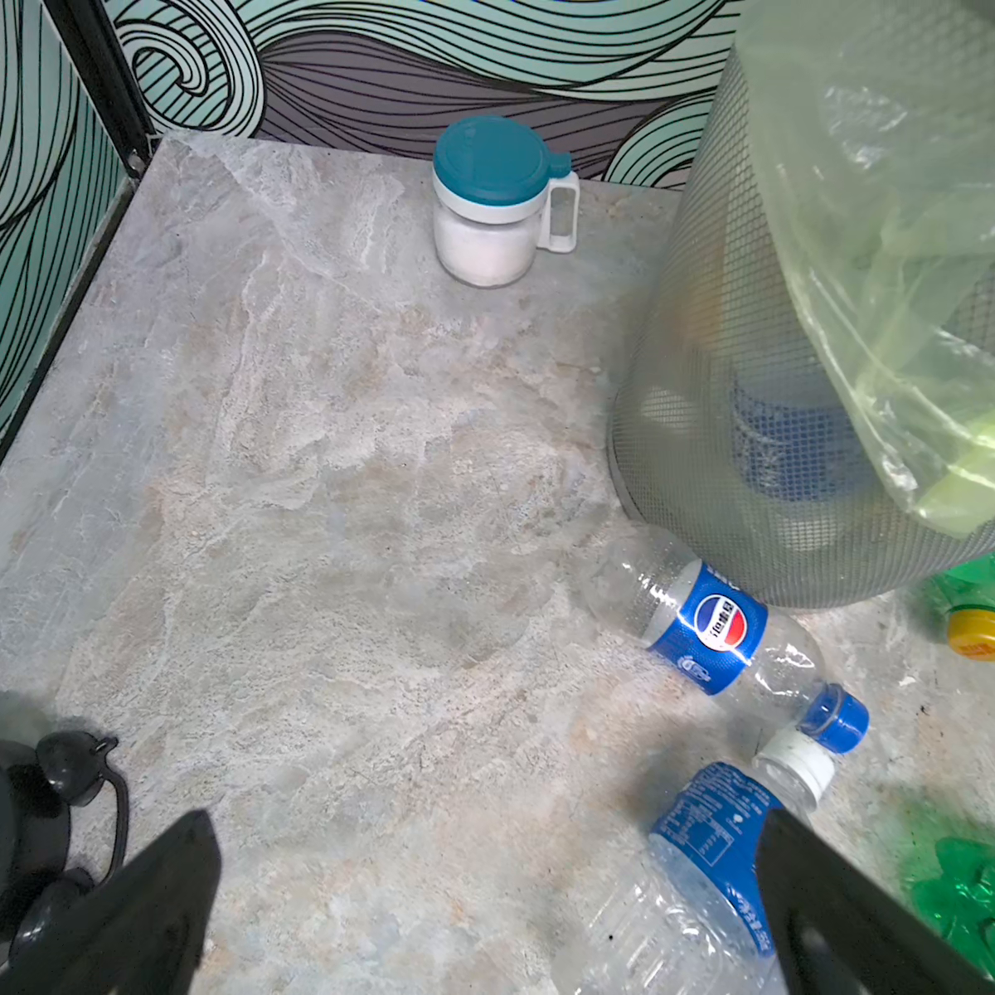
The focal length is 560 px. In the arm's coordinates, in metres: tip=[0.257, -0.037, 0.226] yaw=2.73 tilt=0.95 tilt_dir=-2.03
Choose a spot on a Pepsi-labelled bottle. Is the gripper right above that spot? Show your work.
Pepsi-labelled bottle: at (720, 624)
Where the gripper would land: (452, 829)
Error right in the picture ≈ 0.135 m
Error up in the picture ≈ 0.086 m
Picture right, in the arm's axes = (cos(yaw), sin(yaw)) = (cos(2.73), sin(2.73)) = (-0.916, 0.400)
Picture up, in the arm's axes = (-sin(yaw), cos(yaw)) = (-0.400, -0.916)
Move = error right × picture right + error up × picture up = 0.135 × (-0.916, 0.400) + 0.086 × (-0.400, -0.916) = (-0.158, -0.025) m
Goal = tip + move = (0.257, -0.037) + (-0.158, -0.025) = (0.099, -0.062) m
Distance to move = √((-0.158)² + (-0.025)²) = 0.160 m
Lined up (within 0.02 m)? 0.160 ≥ 0.02, so no
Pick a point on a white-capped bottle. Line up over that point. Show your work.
White-capped bottle: at (711, 852)
Where the gripper would land: (452, 829)
Error right in the picture ≈ 0.112 m
Error up in the picture ≈ -0.009 m
Picture right, in the arm's axes = (cos(yaw), sin(yaw)) = (cos(2.73), sin(2.73)) = (-0.916, 0.400)
Picture up, in the arm's axes = (-sin(yaw), cos(yaw)) = (-0.400, -0.916)
Move = error right × picture right + error up × picture up = 0.112 × (-0.916, 0.400) + (-0.009) × (-0.400, -0.916) = (-0.099, 0.053) m
Goal = tip + move = (0.257, -0.037) + (-0.099, 0.053) = (0.158, 0.016) m
Distance to move = √((-0.099)² + 0.053²) = 0.112 m
Lined up to begin with (within 0.02 m)? 0.112 ≥ 0.02, so no
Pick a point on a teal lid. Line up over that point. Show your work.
Teal lid: at (500, 193)
Where the gripper would land: (452, 829)
Error right in the picture ≈ 0.022 m
Error up in the picture ≈ 0.363 m
Picture right, in the arm's axes = (cos(yaw), sin(yaw)) = (cos(2.73), sin(2.73)) = (-0.916, 0.400)
Picture up, in the arm's axes = (-sin(yaw), cos(yaw)) = (-0.400, -0.916)
Move = error right × picture right + error up × picture up = 0.022 × (-0.916, 0.400) + 0.363 × (-0.400, -0.916) = (-0.165, -0.324) m
Goal = tip + move = (0.257, -0.037) + (-0.165, -0.324) = (0.092, -0.361) m
Distance to move = √((-0.165)² + (-0.324)²) = 0.364 m
Lined up to begin with (within 0.02 m)? 0.364 ≥ 0.02, so no
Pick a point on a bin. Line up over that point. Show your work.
Bin: at (823, 258)
Where the gripper would land: (452, 829)
Error right in the picture ≈ 0.099 m
Error up in the picture ≈ 0.137 m
Picture right, in the arm's axes = (cos(yaw), sin(yaw)) = (cos(2.73), sin(2.73)) = (-0.916, 0.400)
Picture up, in the arm's axes = (-sin(yaw), cos(yaw)) = (-0.400, -0.916)
Move = error right × picture right + error up × picture up = 0.099 × (-0.916, 0.400) + 0.137 × (-0.400, -0.916) = (-0.145, -0.086) m
Goal = tip + move = (0.257, -0.037) + (-0.145, -0.086) = (0.112, -0.123) m
Distance to move = √((-0.145)² + (-0.086)²) = 0.169 m
Lined up to begin with (within 0.02 m)? 0.169 ≥ 0.02, so no
